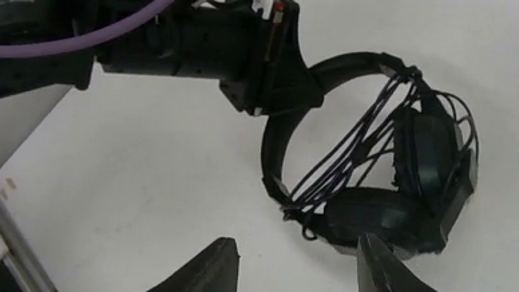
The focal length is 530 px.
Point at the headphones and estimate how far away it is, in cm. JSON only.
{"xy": [412, 217], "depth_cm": 38.8}
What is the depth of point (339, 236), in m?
0.417
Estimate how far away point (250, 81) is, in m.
0.420
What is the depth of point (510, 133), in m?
0.524
